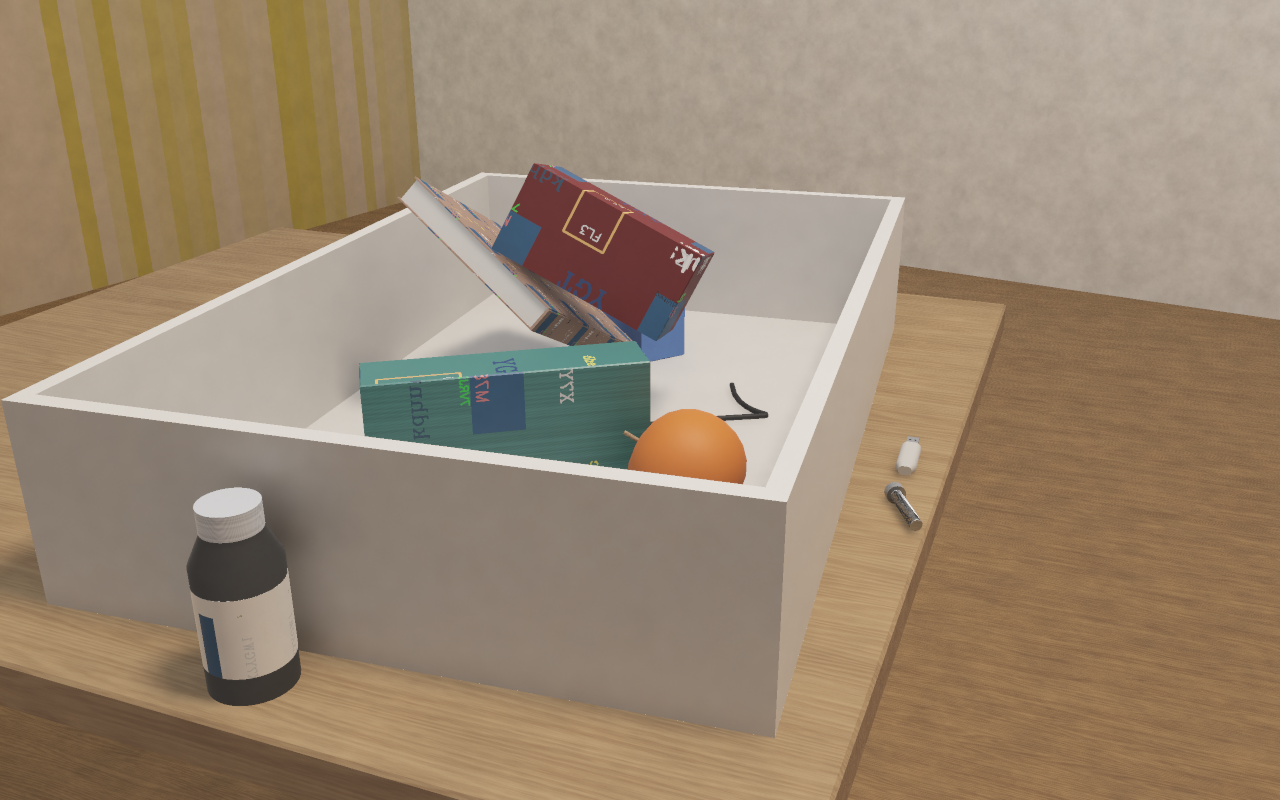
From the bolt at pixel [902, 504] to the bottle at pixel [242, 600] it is 39.3 cm.
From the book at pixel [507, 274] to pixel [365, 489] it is 26.7 cm.
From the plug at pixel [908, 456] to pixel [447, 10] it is 392.2 cm.
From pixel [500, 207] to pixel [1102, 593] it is 128.7 cm.
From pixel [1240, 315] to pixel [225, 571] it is 330.1 cm.
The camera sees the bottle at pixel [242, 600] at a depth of 53.0 cm.
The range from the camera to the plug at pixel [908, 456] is 78.2 cm.
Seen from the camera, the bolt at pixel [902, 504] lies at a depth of 72.0 cm.
